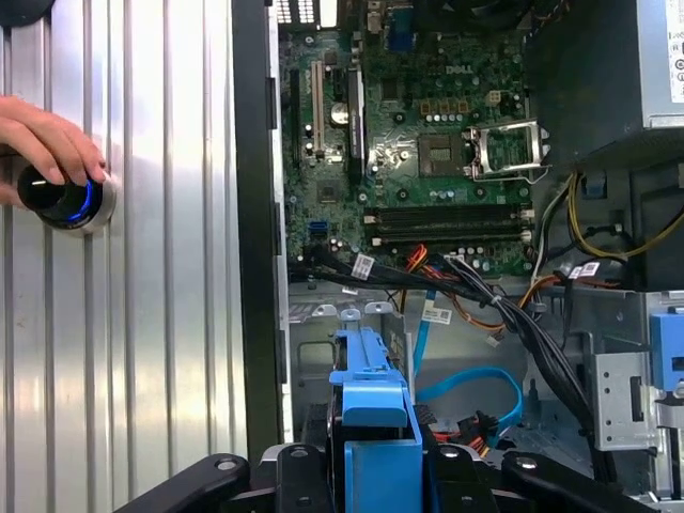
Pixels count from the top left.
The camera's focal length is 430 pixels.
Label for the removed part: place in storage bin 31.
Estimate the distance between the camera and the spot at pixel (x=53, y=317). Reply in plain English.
The distance from the camera to the spot at pixel (x=53, y=317) is 16 inches.
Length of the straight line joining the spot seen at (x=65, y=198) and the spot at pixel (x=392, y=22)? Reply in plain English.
The direct distance between the spot seen at (x=65, y=198) and the spot at pixel (x=392, y=22) works out to 13 inches.
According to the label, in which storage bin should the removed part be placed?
The removed part should be placed in storage bin 31.
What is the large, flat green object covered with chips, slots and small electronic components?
A computer motherboard.
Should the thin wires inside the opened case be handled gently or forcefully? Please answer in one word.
Gently
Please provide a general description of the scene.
An opened desktop computer case is seen from above, with its internal electronics and wiring exposed. To its left, a hand holds a round dark object with a blue ring on a ribbed metal surface. Black and blue gripper parts are visible at the bottom of the view.
